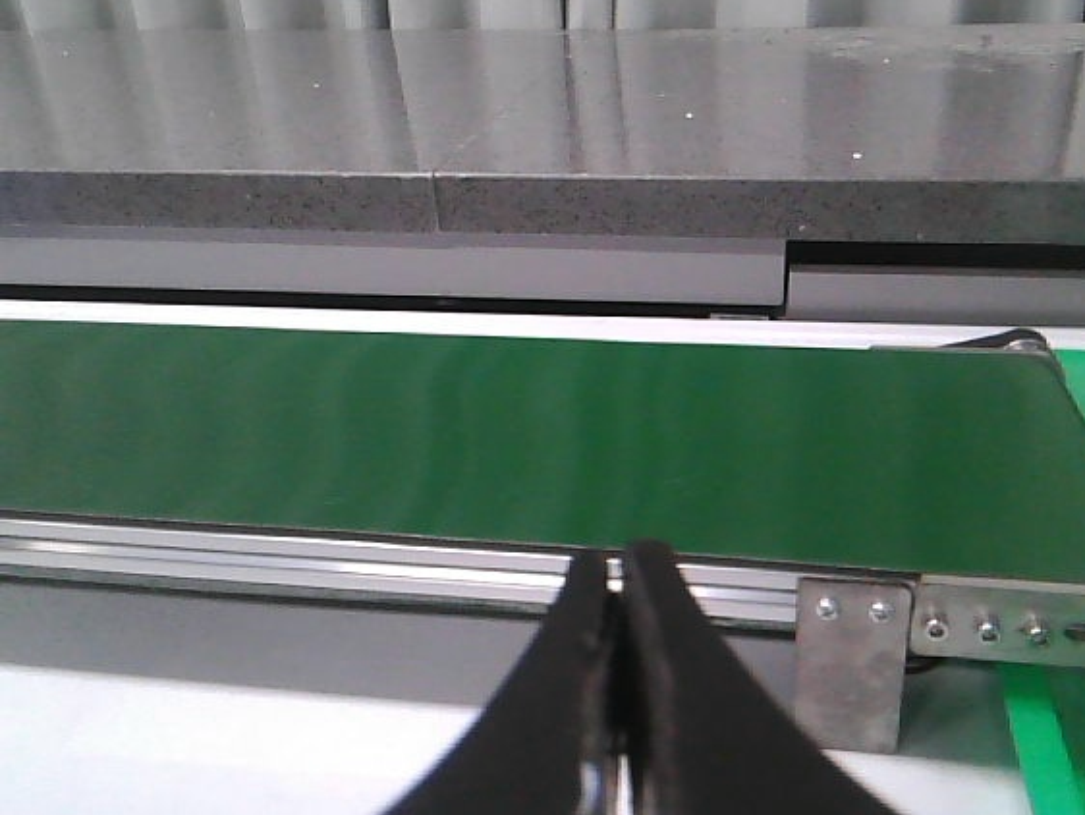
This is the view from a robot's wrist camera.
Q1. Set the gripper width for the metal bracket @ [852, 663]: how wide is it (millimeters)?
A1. roughly 33 millimeters

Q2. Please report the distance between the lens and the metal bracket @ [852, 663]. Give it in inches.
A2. roughly 11.8 inches

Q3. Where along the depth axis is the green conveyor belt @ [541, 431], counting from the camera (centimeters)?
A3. roughly 36.7 centimeters

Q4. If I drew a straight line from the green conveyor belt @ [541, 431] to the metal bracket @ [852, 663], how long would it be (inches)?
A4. roughly 5.5 inches

